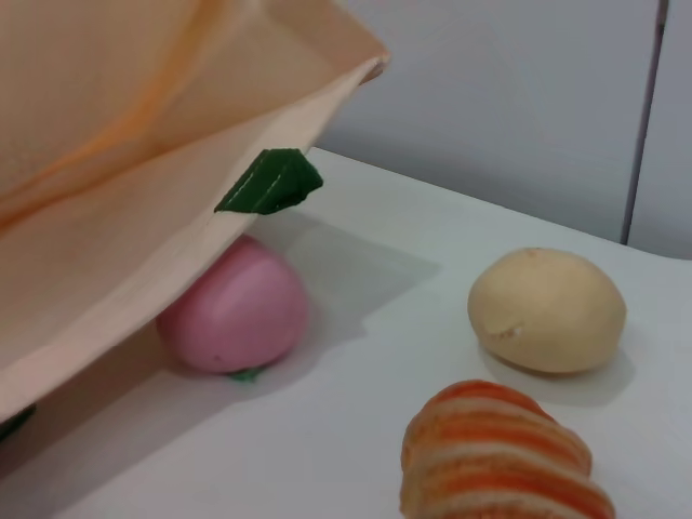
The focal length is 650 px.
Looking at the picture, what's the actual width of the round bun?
Looks like 62 millimetres.

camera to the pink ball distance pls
Depth: 267 millimetres.

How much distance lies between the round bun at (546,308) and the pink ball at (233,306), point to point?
Somewhere around 126 millimetres.

